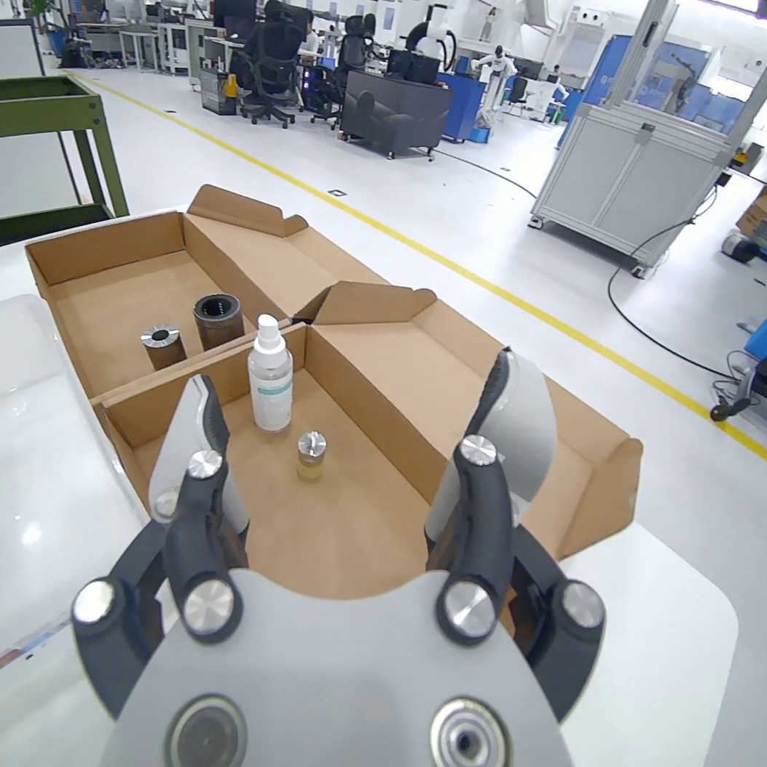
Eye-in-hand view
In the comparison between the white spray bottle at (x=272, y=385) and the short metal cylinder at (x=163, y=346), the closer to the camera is the white spray bottle.
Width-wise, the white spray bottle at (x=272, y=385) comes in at 4 centimetres.
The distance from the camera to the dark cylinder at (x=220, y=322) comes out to 38 centimetres.
